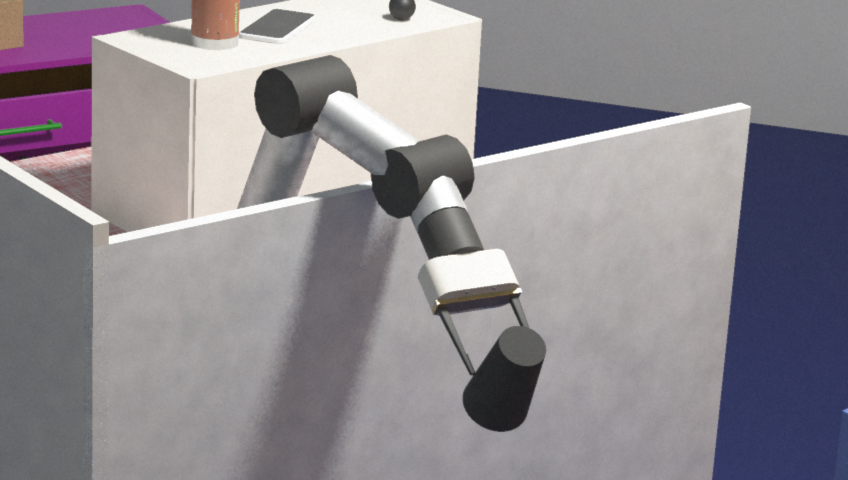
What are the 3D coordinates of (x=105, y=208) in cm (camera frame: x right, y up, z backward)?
(-45.0, 4.4, -348.6)

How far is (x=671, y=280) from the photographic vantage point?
329.7 cm

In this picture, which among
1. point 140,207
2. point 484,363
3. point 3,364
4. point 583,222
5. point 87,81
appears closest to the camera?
point 484,363

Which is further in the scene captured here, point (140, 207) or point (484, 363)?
point (140, 207)

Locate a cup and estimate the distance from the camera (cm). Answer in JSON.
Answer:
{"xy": [506, 380], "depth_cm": 269.2}

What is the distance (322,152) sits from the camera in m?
3.464

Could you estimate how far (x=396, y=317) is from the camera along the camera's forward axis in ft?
9.870

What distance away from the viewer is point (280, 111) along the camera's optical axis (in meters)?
2.856

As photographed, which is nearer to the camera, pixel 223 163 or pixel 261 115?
pixel 261 115

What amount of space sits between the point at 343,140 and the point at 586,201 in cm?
42.2

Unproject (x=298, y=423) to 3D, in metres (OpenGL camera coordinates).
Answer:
(-0.151, -0.220, -2.965)

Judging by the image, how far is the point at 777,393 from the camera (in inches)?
192.63

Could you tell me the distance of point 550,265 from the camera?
3145mm

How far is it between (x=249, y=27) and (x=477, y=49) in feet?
1.153

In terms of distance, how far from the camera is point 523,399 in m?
2.720

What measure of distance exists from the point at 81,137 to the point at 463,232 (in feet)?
6.385

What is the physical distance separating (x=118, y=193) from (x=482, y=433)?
65.7 centimetres

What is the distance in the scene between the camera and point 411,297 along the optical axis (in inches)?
118.63
